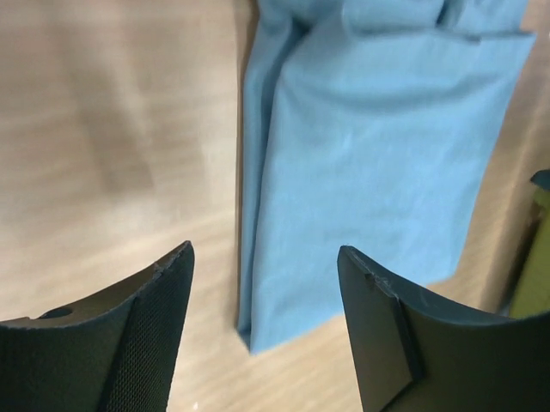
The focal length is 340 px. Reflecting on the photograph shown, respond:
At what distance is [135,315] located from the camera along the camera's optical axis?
83 mm

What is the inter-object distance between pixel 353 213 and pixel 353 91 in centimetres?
8.7

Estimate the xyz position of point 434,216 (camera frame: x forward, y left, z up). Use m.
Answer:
(0.294, -0.139, -0.008)

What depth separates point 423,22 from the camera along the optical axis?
0.187 meters

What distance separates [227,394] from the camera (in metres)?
0.269

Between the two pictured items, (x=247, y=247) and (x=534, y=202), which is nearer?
(x=247, y=247)

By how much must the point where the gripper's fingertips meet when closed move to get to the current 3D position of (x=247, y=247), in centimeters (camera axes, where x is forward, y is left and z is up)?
(6.5, 1.5, -0.7)

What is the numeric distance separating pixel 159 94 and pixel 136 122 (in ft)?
0.055

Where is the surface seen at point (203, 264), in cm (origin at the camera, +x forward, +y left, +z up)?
(20.7, 4.5, -3.5)

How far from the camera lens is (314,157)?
200mm

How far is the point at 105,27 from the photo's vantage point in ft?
0.443

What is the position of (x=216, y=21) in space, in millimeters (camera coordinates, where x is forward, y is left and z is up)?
(156, 28, 87)

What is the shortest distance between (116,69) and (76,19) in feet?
0.070

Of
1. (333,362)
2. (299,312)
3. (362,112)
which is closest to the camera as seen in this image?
(362,112)

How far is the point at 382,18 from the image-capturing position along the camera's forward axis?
17.1 centimetres

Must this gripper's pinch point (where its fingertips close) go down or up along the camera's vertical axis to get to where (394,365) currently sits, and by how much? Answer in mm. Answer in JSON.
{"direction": "down", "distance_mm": 21}

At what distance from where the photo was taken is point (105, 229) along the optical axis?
167 mm

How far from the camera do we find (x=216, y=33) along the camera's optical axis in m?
0.159

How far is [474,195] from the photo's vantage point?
0.311 m

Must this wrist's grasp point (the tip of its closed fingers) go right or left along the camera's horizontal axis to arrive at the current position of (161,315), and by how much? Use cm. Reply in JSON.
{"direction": "left", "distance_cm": 3.2}

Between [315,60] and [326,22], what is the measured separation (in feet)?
0.057

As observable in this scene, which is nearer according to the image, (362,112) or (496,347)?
(496,347)

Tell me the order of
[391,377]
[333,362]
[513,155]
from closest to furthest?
1. [391,377]
2. [333,362]
3. [513,155]

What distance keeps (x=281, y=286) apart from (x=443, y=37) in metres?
0.182

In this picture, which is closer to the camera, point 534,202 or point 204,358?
point 204,358

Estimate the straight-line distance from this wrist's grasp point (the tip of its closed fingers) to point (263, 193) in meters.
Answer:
0.055

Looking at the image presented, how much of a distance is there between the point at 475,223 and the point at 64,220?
1.320 ft
